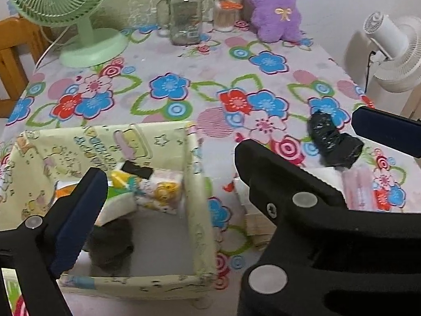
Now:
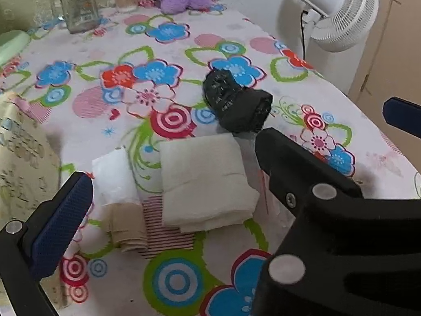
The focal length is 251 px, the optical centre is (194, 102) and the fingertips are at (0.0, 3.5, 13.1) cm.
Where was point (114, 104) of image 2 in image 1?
[237, 128]
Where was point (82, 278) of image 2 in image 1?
[224, 270]
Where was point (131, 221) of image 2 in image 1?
[269, 228]
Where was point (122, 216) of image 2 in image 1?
[264, 224]
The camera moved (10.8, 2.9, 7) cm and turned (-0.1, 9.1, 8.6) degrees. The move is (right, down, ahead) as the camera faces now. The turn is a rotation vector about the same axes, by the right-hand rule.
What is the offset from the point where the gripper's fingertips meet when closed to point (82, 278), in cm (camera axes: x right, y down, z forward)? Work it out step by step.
Match in image 1: (224, 270)
Lens distortion: too large to triangulate
Estimated depth: about 14.4 cm
Right of the camera: about -8.6 cm
Down from the camera: about 13.5 cm
Offset = (right, down, depth) - fingertips = (-8.6, 13.5, 14.4) - (0.0, 3.5, 13.1) = (-8.6, 10.0, 1.3) cm
Between the fingers? no
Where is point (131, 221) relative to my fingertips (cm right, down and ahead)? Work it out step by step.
Match in image 1: (269, 228)
Lens distortion: too large to triangulate
Estimated depth: about 17.1 cm
Right of the camera: about -4.8 cm
Down from the camera: about 9.0 cm
Offset = (right, down, depth) - fingertips = (-4.8, 9.0, 17.1) - (0.0, 3.5, 13.1) = (-4.8, 5.5, 4.0) cm
Between the fingers? no
